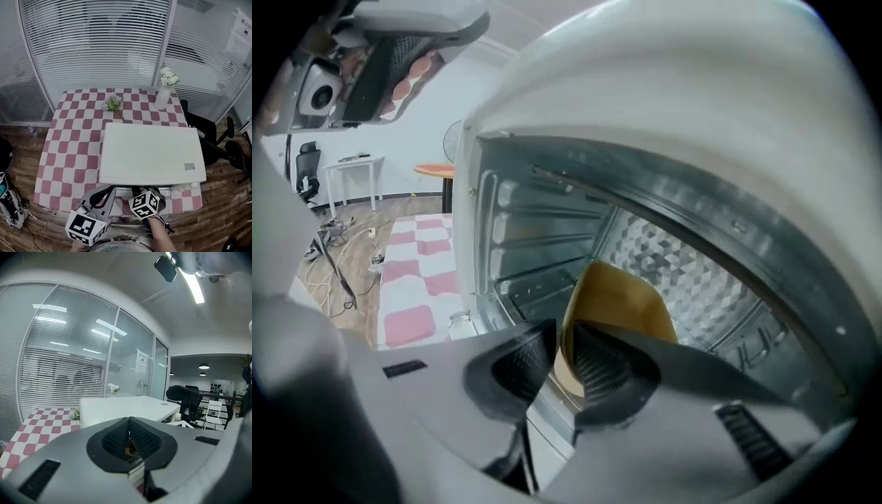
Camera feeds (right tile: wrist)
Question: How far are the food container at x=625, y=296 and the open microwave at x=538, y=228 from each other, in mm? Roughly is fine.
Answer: 136 mm.

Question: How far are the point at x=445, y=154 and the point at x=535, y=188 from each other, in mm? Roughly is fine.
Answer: 2826 mm.

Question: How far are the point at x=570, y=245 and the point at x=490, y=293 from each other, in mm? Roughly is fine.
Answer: 141 mm.

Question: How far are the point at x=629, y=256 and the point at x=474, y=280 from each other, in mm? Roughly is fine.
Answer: 259 mm.

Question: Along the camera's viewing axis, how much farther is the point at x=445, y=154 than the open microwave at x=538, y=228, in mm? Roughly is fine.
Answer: 1506 mm.

